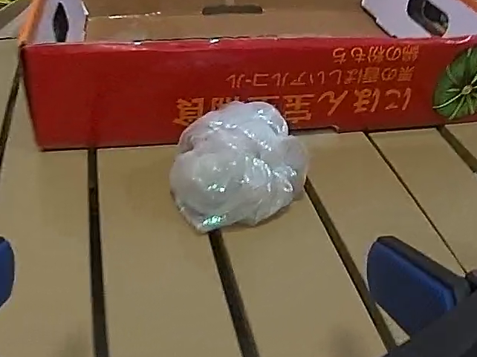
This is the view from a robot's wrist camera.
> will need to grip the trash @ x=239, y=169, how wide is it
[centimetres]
6.8 centimetres
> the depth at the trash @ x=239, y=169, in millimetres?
261 millimetres
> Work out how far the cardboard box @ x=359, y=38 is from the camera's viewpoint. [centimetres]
32.6 centimetres
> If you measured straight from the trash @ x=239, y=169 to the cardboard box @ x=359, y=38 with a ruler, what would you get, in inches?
4.9 inches
